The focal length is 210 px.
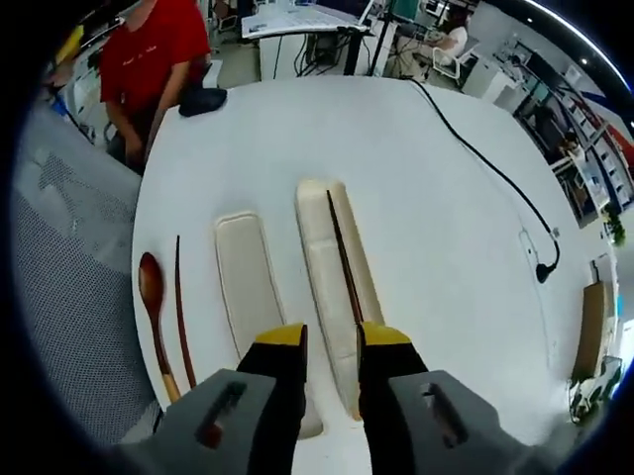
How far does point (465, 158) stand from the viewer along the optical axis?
12.18 inches

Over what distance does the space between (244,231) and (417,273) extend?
19.1 centimetres

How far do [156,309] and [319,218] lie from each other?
8.20 inches

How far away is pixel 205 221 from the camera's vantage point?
8.19 inches

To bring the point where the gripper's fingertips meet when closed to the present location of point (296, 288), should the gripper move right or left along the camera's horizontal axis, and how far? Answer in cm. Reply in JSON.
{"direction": "left", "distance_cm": 4.0}

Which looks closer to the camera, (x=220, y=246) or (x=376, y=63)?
(x=220, y=246)

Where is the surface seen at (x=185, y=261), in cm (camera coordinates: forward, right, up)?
(18.7, -15.3, -3.2)

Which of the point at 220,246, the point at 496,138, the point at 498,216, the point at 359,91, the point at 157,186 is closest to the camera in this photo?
the point at 220,246

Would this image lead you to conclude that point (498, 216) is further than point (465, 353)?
Yes

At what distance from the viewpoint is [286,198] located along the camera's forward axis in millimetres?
230

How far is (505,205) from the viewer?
282 millimetres

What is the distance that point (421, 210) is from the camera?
0.806 feet

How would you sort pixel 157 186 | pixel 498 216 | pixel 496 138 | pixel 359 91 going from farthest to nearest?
pixel 496 138, pixel 359 91, pixel 498 216, pixel 157 186

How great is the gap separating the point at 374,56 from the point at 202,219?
1.955 m

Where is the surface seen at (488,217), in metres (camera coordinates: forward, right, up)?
(0.261, 0.257, 0.024)

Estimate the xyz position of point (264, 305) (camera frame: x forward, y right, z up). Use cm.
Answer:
(18.2, -5.8, -6.9)

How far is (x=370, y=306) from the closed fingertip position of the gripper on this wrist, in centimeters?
6.2

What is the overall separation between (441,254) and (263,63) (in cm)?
219.7

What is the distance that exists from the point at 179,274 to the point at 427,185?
328 millimetres

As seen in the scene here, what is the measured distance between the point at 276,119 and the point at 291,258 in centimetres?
22.4

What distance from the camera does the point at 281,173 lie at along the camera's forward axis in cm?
24.4

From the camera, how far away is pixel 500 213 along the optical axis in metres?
0.271

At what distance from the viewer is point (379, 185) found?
25.3 centimetres

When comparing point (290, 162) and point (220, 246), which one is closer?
point (220, 246)

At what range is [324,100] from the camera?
1.055ft

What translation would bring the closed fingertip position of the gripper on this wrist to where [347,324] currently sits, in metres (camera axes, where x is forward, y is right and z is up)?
(0.053, 0.007, -0.030)

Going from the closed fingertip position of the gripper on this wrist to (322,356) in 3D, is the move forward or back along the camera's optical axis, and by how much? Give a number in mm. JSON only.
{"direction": "forward", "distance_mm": 41}
